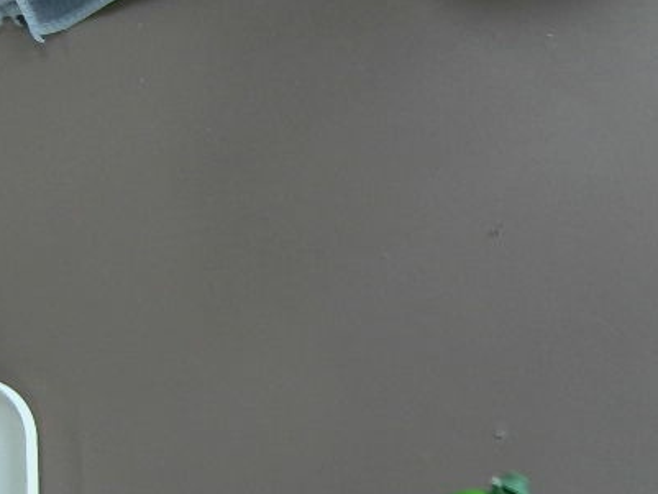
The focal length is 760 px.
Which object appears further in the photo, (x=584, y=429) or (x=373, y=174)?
(x=373, y=174)

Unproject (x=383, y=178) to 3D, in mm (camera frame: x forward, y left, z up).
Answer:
(375, -27, 34)

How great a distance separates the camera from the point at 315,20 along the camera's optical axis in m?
0.400

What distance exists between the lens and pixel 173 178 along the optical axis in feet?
1.315

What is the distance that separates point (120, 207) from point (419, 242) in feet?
0.516

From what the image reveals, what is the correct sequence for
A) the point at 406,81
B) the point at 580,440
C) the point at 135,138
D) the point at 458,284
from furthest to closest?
the point at 135,138 > the point at 406,81 > the point at 458,284 > the point at 580,440

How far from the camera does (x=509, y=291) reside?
350mm

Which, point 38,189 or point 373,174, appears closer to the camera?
point 373,174

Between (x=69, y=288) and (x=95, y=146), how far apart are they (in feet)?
0.248

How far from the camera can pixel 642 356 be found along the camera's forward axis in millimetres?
330

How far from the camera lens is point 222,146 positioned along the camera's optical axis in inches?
15.67

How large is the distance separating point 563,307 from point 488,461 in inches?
3.11

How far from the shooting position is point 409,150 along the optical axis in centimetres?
37.5

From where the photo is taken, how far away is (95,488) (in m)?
0.377

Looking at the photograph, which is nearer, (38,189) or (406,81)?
(406,81)

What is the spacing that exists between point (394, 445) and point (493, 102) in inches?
6.77

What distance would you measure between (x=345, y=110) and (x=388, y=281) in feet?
0.296

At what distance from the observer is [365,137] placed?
38.1cm

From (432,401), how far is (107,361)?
0.165 metres

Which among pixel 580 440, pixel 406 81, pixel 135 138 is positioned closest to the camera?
pixel 580 440

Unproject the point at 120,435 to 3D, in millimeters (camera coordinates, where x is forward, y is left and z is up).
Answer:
(380, 102, -93)

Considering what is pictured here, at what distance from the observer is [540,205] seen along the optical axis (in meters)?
0.354

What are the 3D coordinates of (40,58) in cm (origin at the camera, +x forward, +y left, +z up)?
(43.3, 15.7, 10.3)
